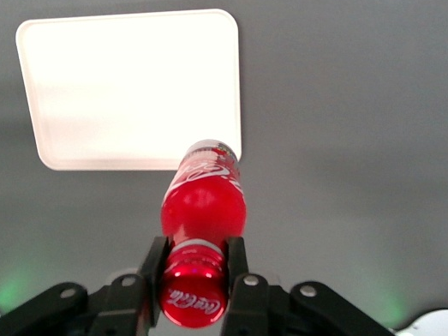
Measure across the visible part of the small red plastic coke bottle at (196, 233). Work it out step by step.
Physical size ~ 4.4 cm
Edge pixels: (163, 233), (241, 234)
Apparent size = sqrt((241 - 163)**2 + (234 - 233)**2) = 78 px
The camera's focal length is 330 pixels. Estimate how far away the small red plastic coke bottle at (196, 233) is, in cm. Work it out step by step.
Distance = focal length * physical size / apparent size = 330 * 4.4 / 78 = 18.6 cm
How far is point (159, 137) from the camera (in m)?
0.59
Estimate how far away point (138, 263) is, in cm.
67.0
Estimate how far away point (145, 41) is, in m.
0.54
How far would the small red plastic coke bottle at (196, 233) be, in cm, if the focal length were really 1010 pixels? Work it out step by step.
Distance = focal length * physical size / apparent size = 1010 * 4.4 / 78 = 57.0 cm
